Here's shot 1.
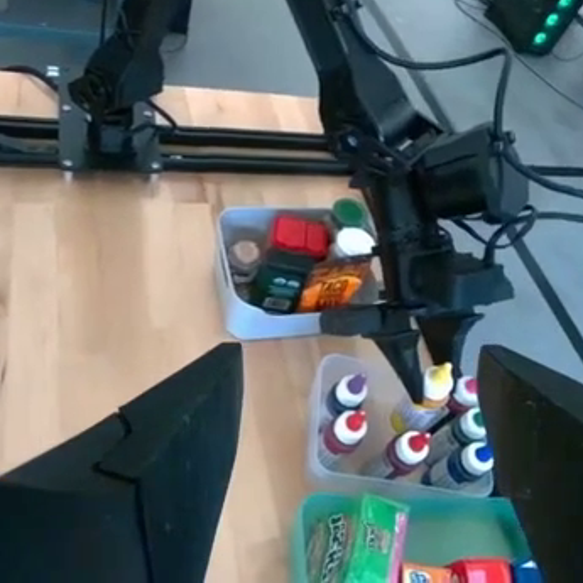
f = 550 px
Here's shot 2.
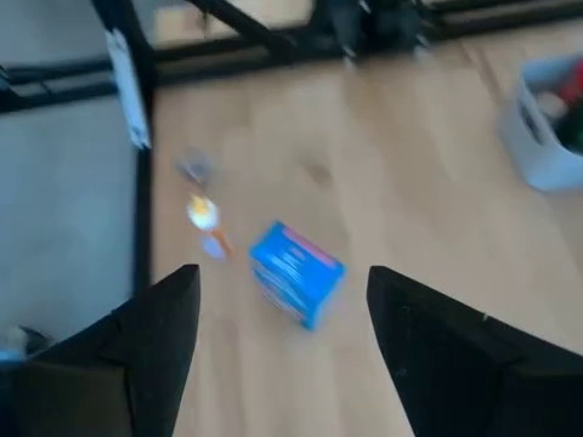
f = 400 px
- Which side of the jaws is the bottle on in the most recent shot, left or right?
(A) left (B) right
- (A)
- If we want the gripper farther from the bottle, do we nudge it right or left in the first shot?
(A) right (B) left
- (B)
